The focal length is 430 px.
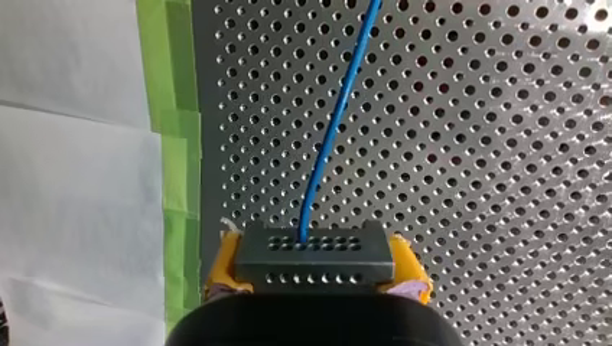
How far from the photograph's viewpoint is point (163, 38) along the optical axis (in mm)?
383

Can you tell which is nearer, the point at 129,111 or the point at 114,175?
the point at 129,111

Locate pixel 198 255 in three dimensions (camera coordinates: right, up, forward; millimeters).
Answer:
(-118, -77, 470)

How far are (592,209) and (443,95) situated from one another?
0.524ft

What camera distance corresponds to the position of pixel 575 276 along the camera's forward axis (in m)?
0.40

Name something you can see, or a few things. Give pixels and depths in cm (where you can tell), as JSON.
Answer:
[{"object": "blue cable", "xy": [337, 114]}, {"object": "green tape", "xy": [173, 108], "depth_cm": 40.8}, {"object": "dark connector", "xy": [315, 254]}, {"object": "perforated bench", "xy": [468, 144], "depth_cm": 36.7}]

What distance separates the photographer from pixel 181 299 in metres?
0.50

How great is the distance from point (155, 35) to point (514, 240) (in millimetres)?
367

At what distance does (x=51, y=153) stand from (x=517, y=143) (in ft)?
1.50

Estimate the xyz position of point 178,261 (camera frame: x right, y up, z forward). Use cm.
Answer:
(-14.3, -8.4, 47.9)

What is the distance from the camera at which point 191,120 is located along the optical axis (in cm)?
40.9

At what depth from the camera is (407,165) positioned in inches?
15.11

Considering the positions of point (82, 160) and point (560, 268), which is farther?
point (82, 160)

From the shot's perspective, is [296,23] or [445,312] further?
[445,312]

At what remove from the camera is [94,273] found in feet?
1.73

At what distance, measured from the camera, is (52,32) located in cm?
40.5

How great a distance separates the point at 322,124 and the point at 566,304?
28.2cm

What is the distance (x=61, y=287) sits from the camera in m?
0.56
